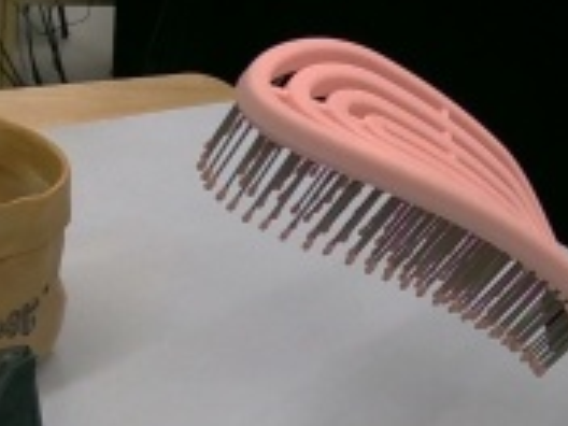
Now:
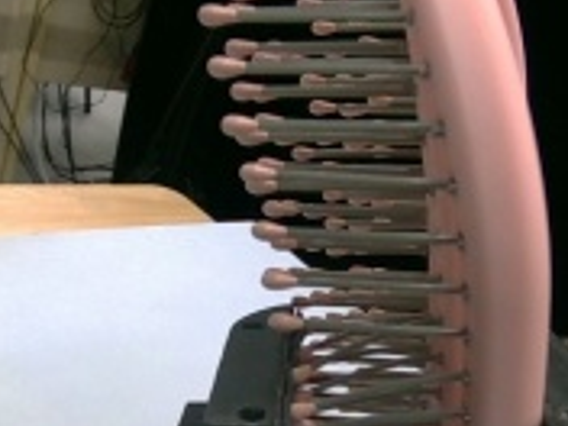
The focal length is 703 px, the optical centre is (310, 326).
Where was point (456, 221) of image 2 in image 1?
moved
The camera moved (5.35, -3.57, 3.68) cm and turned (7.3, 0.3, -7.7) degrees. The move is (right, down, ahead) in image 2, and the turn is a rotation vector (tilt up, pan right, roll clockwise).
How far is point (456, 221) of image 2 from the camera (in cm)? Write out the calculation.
Same point in image 1: it moved, so can't triangulate
Estimated depth: about 7.8 cm
